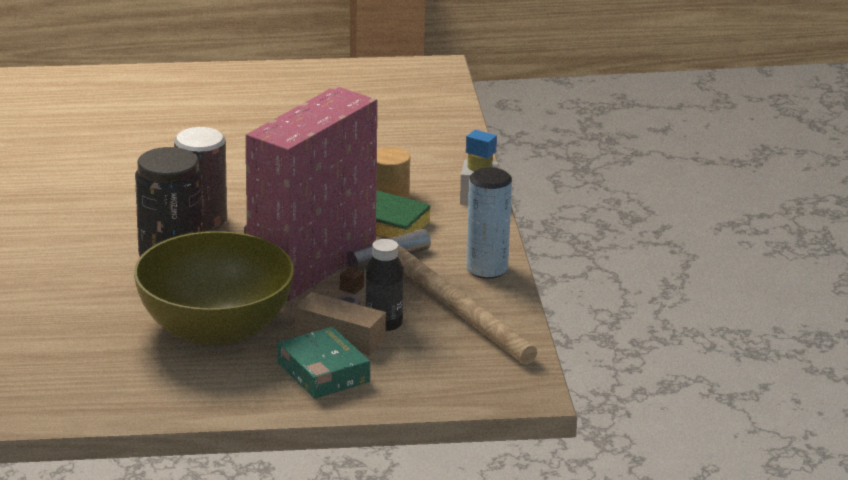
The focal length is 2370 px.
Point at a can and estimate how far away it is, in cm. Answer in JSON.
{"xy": [488, 222], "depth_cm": 292.8}
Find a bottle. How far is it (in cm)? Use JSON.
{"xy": [386, 282], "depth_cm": 282.2}
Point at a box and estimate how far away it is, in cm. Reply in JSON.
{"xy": [323, 362], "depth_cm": 273.2}
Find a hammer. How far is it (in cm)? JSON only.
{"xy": [448, 293], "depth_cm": 289.1}
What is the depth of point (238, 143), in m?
3.290
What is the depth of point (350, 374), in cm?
273.0
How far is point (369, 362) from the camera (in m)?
2.737
